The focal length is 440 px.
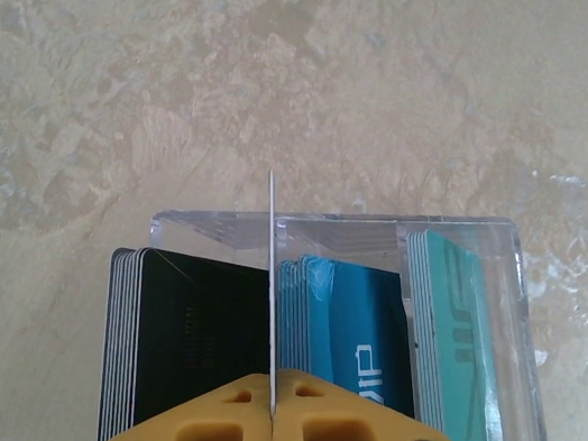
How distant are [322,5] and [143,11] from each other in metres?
0.09

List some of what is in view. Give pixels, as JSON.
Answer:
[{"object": "clear box", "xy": [345, 220]}]

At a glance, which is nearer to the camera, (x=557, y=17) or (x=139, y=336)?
(x=139, y=336)

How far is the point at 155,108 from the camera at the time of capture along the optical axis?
19.7 cm

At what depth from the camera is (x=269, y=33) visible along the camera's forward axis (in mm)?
204

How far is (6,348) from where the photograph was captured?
16.9cm

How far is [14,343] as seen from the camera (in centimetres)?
17.0

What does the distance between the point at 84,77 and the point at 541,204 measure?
0.21 meters

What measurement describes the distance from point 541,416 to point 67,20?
26.8 cm

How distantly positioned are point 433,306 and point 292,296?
37 mm

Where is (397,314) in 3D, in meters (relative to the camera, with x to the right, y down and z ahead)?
(0.029, 0.027, 0.125)

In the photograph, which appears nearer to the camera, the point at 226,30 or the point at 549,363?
the point at 549,363

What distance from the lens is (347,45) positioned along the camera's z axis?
0.656ft

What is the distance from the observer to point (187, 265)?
10.7 cm

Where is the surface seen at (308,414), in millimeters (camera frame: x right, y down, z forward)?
(2, 32, 71)

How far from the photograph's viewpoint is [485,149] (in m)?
0.18

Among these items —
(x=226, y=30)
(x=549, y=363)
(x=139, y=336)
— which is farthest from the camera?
(x=226, y=30)

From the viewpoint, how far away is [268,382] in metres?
0.09
